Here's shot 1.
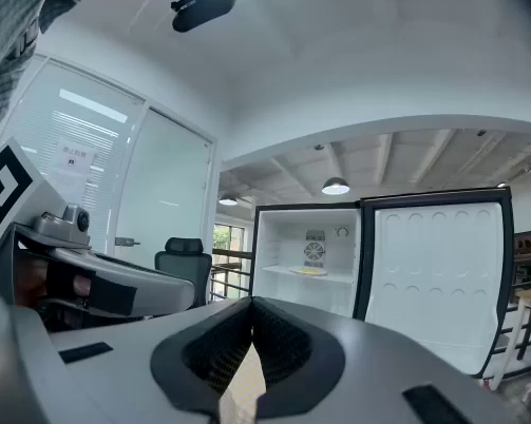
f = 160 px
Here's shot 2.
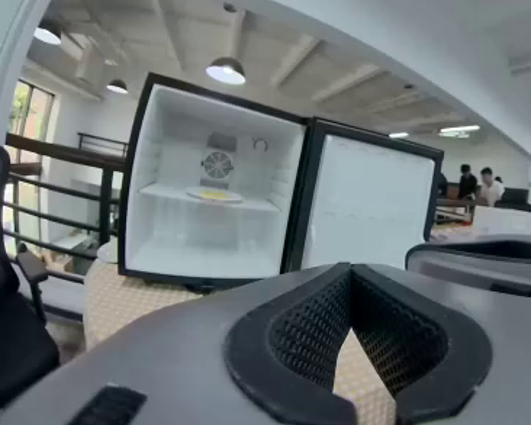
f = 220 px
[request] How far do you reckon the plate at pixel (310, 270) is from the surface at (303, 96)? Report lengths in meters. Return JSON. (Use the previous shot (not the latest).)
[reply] {"estimate_m": 1.90}
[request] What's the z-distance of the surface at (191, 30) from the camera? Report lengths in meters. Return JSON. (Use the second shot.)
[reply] {"estimate_m": 3.37}
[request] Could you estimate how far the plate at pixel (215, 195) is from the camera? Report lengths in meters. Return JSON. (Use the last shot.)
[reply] {"estimate_m": 0.61}
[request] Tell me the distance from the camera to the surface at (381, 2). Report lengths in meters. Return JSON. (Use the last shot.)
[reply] {"estimate_m": 1.11}
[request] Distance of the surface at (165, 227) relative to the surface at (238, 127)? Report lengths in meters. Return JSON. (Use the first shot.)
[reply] {"estimate_m": 1.65}
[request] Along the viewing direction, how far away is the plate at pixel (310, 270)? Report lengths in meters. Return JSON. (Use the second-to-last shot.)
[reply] {"estimate_m": 0.59}
